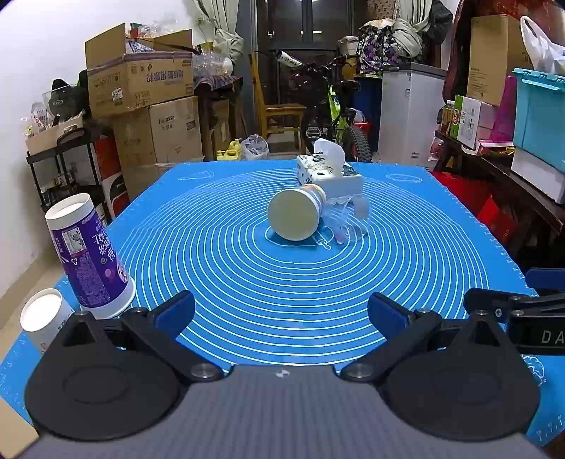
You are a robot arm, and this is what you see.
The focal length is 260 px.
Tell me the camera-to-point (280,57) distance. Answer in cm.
129.3 centimeters
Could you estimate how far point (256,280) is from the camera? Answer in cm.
29.8 centimeters
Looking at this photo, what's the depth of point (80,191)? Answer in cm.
92.8 centimeters
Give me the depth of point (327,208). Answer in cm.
40.2 centimeters
